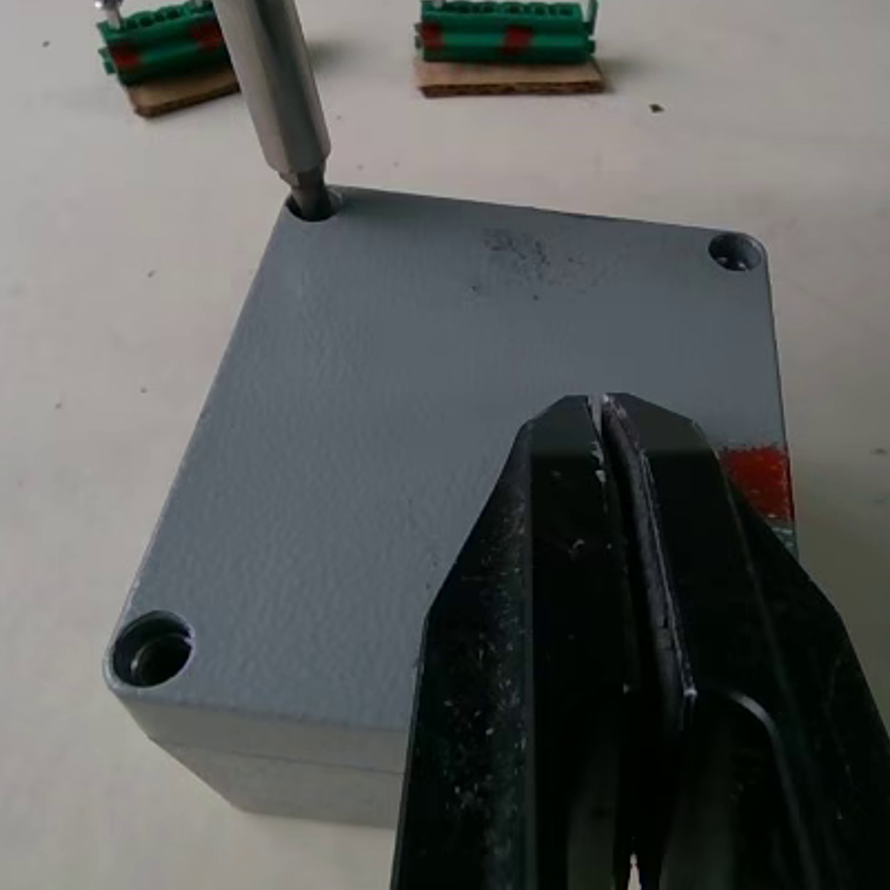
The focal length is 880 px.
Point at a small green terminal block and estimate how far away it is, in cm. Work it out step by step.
Location: (498, 34)
Endpoints: (420, 17), (593, 23)
Size in pixels = sqrt((593 - 420)**2 + (23 - 17)**2) = 173 px
True size ~ 4.6 cm
Depth = focal length * true size / size in pixels = 880 * 4.6 / 173 = 23.4 cm
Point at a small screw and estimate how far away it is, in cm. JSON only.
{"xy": [107, 1], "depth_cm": 20.6}
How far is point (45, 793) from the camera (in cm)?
12.8
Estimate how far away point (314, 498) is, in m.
0.10
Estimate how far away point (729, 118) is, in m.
0.23
